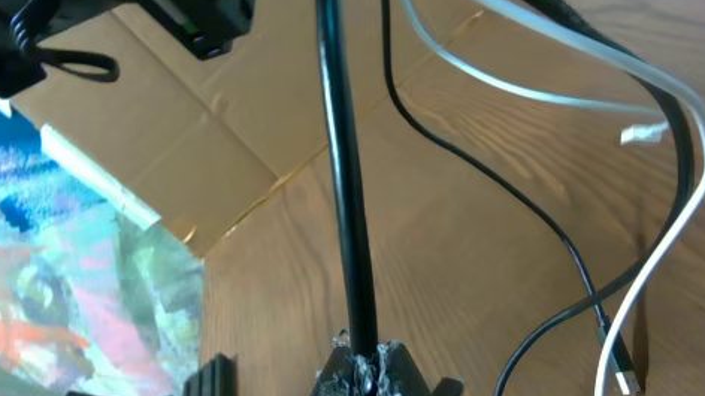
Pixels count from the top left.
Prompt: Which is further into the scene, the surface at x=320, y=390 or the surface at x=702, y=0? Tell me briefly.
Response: The surface at x=702, y=0 sits farther back.

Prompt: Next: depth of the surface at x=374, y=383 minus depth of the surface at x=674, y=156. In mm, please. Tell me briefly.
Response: Depth difference is -292 mm.

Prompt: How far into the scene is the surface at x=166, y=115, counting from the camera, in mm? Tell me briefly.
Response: Around 804 mm.

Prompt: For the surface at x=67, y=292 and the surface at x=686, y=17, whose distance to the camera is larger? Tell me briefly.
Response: The surface at x=67, y=292 is more distant.

